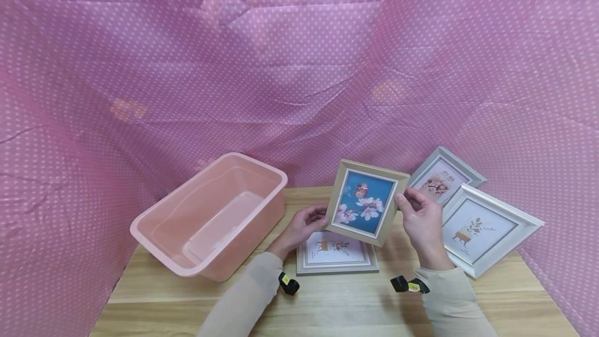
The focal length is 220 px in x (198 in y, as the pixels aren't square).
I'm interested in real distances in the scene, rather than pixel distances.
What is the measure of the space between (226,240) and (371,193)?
326mm

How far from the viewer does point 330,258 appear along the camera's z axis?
0.573 metres

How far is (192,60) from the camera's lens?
0.452m

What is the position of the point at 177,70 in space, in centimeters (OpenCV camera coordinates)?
(-26.0, -22.5, 46.5)

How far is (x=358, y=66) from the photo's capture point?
0.440 metres

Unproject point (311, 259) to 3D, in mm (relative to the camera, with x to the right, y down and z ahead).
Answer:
(21, 256, 576)

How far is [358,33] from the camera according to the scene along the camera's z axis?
1.293ft

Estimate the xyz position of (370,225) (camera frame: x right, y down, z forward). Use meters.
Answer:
(0.152, 0.142, 0.510)

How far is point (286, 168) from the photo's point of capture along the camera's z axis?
68.4 centimetres

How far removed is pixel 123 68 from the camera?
448 millimetres

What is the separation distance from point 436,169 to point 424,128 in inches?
5.19

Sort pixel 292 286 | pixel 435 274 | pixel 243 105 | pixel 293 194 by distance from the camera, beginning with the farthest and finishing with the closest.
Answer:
pixel 293 194 → pixel 243 105 → pixel 292 286 → pixel 435 274

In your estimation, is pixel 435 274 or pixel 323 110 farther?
pixel 323 110

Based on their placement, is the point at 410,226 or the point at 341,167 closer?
the point at 410,226

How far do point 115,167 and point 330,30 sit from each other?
644 mm

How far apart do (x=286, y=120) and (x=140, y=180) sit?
500 millimetres

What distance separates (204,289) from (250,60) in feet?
1.895

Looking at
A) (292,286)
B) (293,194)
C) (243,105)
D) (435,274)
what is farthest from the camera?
(293,194)

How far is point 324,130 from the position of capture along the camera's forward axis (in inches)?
22.62

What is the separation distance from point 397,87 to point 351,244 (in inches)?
17.48

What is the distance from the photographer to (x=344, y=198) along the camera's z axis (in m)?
0.517

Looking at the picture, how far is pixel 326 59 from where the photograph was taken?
0.438 metres

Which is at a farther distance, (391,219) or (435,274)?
(391,219)
